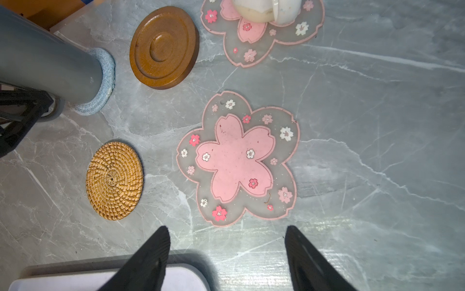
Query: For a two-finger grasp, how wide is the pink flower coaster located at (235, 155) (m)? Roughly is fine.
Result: around 0.14 metres
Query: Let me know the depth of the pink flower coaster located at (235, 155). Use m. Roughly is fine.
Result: around 0.20 metres
